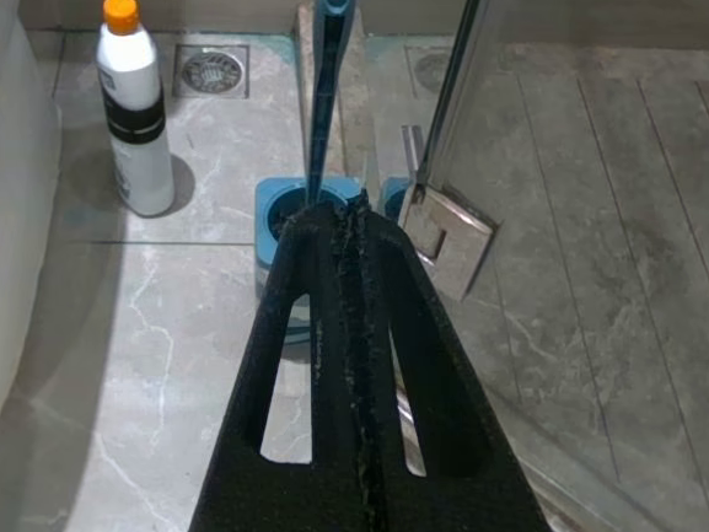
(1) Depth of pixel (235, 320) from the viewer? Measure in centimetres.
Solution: roughly 86.6 centimetres
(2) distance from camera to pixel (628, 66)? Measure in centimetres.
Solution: roughly 41.0 centimetres
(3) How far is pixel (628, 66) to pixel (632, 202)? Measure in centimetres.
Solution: roughly 8.6 centimetres
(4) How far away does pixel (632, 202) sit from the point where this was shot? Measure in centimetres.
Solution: roughly 46.5 centimetres
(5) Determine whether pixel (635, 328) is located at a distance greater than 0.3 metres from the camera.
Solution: yes
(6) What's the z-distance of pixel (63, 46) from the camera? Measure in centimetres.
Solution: roughly 107.2 centimetres
